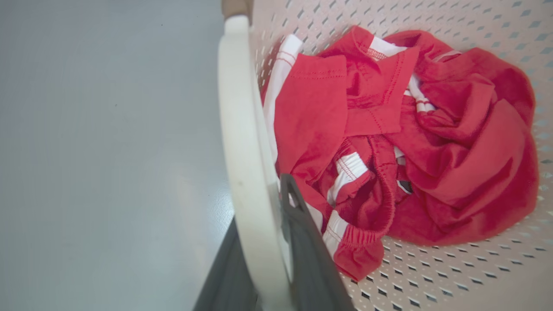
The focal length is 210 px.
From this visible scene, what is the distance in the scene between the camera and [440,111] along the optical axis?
0.20m

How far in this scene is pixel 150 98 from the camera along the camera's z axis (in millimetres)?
219

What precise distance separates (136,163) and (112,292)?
141 millimetres

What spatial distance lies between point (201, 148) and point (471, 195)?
0.884 feet

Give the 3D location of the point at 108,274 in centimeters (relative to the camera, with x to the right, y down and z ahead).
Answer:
(-17.6, 13.4, 21.5)

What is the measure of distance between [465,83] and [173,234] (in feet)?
1.05

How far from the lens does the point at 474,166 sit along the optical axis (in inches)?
6.79

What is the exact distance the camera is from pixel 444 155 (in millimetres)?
181

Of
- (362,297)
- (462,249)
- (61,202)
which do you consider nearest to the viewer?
(362,297)

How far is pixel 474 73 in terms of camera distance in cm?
20.7

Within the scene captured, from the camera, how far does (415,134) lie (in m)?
0.20

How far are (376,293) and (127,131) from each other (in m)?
0.27

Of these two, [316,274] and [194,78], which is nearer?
[316,274]

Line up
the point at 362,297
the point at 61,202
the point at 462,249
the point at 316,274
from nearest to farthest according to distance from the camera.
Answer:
the point at 316,274, the point at 362,297, the point at 462,249, the point at 61,202

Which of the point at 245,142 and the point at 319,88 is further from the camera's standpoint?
the point at 319,88

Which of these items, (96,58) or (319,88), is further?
(96,58)

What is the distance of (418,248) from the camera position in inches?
7.58

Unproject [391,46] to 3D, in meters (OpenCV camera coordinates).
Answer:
(0.115, -0.101, 0.205)

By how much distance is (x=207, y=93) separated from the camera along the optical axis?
226 millimetres

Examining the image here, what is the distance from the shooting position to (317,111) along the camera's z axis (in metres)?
0.17

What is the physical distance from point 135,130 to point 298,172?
0.17 meters

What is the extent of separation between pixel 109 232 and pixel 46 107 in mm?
146

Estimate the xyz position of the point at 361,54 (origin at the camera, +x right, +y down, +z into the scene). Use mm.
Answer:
(74, -80, 179)
